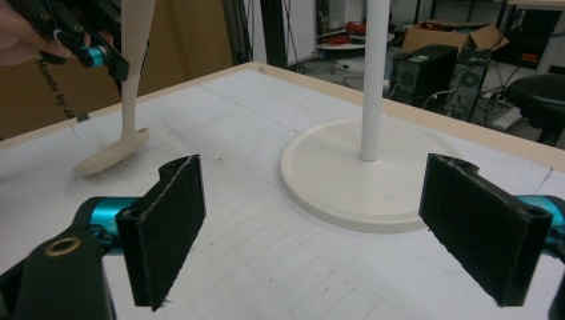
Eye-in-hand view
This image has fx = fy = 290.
(1) In this image, which is closer: pixel (384, 282) or pixel (461, 155)?
Solution: Pixel (384, 282)
(2) Given pixel (323, 270) and pixel (487, 92), return the one farther from the camera.
Solution: Pixel (487, 92)
(3) What's the depth to pixel (359, 56)?
Solution: 3.261 meters
(4) What's the range from the camera to pixel (309, 112)?
Solution: 0.482 meters
(5) Estimate the distance from the camera to pixel (236, 279).
Solution: 0.231 meters
(6) If I drew a straight line from pixel (461, 155) to pixel (236, 279), how long would it be?
Solution: 0.279 meters
